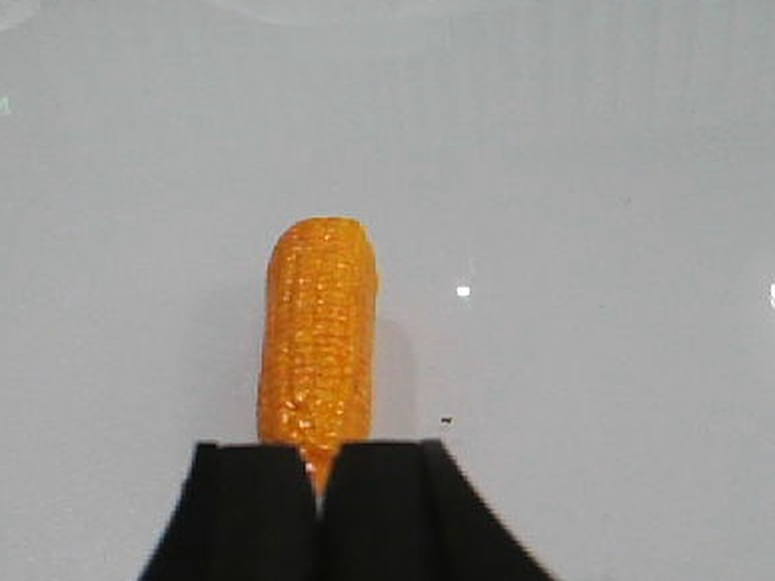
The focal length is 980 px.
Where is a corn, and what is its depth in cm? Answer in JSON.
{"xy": [320, 322], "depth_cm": 34.3}
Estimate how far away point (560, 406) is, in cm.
35.5
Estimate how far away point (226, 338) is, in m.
0.414
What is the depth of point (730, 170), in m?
0.473
